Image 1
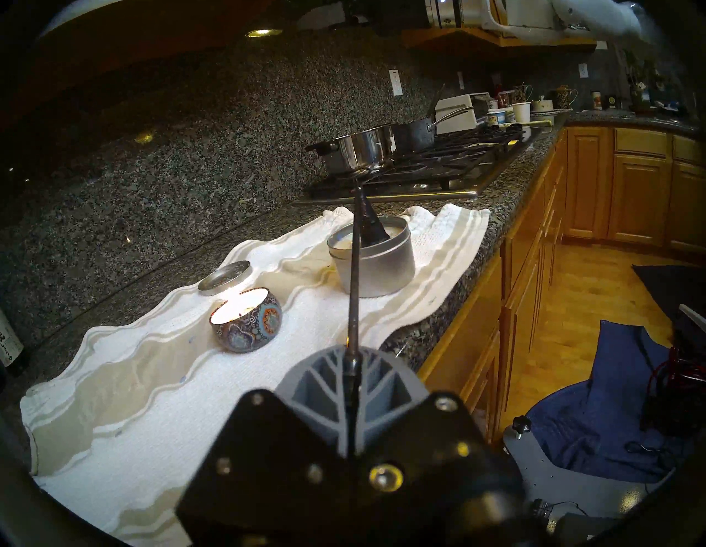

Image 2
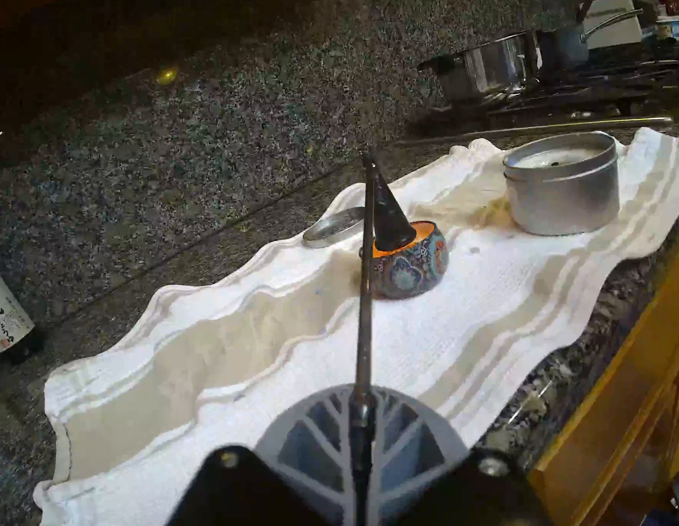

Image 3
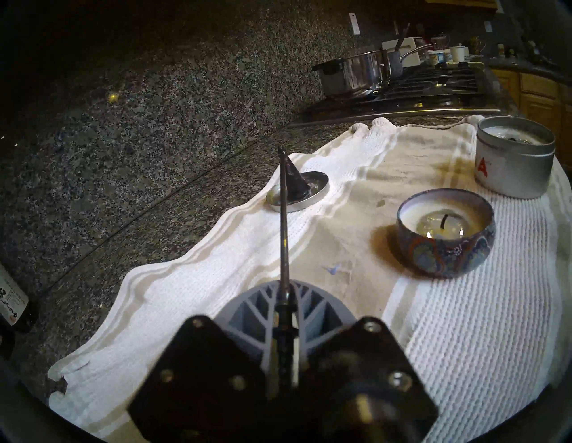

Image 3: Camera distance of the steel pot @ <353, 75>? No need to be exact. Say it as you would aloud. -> five hundred seven millimetres
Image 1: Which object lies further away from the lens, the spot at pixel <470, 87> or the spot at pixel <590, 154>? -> the spot at pixel <470, 87>
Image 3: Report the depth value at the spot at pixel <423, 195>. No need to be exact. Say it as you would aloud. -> one hundred fifty millimetres
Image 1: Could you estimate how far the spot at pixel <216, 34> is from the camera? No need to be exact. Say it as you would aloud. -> five hundred eleven millimetres
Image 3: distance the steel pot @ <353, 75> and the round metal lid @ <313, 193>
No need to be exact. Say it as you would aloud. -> four hundred fifty-one millimetres
